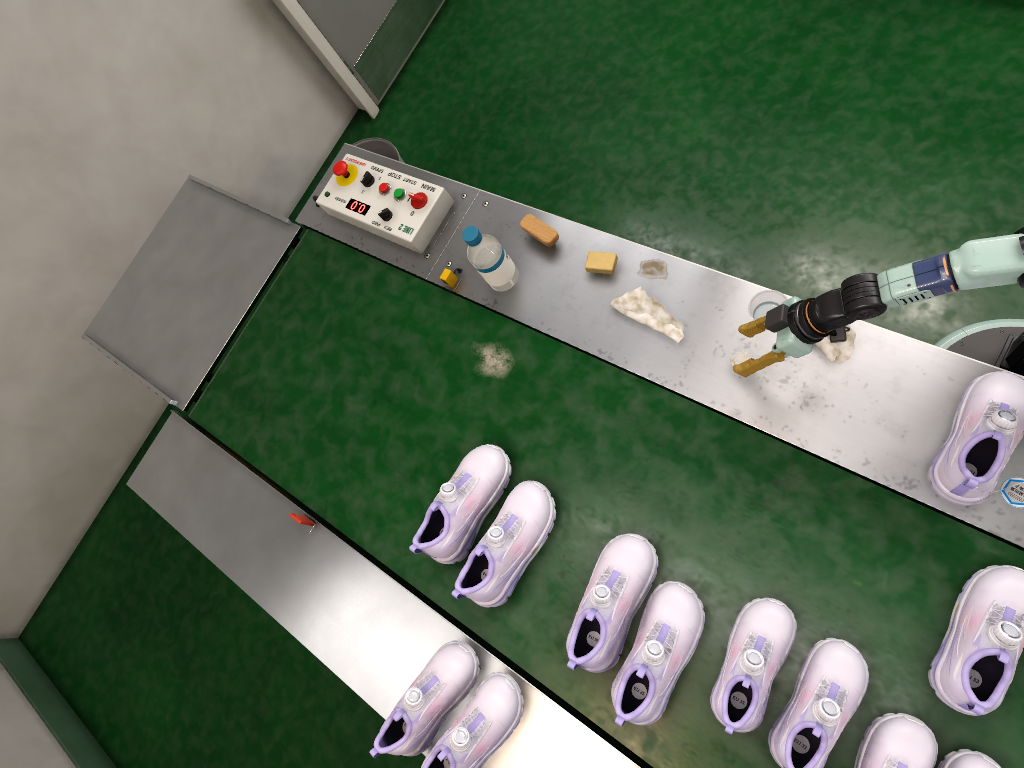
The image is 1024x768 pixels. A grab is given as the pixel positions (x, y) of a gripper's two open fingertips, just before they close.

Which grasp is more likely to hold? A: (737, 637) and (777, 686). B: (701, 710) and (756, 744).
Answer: A

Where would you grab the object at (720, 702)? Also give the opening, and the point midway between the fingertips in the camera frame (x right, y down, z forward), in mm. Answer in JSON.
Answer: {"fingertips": [[725, 648], [778, 681]], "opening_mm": 79, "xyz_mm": [349, 410, 924]}

